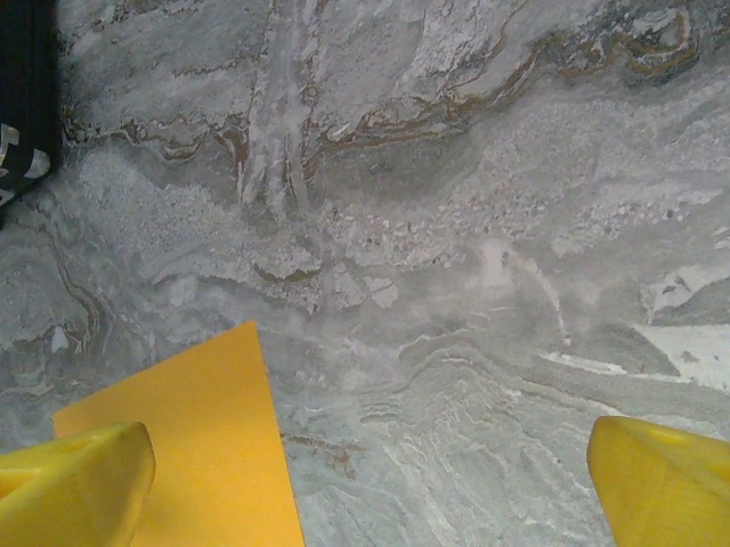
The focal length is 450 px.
* **viewer distance to the thin bright orange-yellow paper sheet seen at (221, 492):** 21.4 centimeters
* **the thin bright orange-yellow paper sheet lateral side vs the fingertips:** Left
